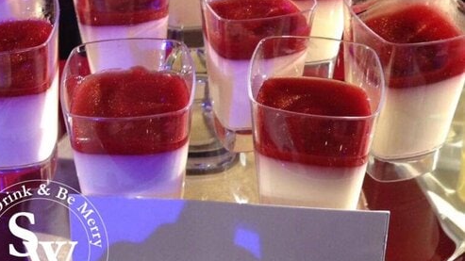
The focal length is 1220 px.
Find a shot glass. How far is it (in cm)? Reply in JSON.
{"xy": [240, 32], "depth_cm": 44.4}
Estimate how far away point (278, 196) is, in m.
0.410
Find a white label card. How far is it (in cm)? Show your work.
Position in the image: (243, 248)
Edges: (74, 236), (382, 256)
Apparent size = sqrt((382 - 74)**2 + (256 - 236)**2) = 309 px
Actual size ~ 9.6 cm
Distance = focal length * actual size / apparent size = 1220 * 9.6 / 309 = 37.9 cm
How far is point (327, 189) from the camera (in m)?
0.402
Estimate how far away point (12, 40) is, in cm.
44.9
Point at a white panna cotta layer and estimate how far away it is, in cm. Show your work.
Position in the image: (133, 173)
Edges: (76, 173), (184, 173)
Apparent size = 184 - 76 = 108 px
Actual size ~ 3.6 cm
Distance = focal length * actual size / apparent size = 1220 * 3.6 / 108 = 40.7 cm
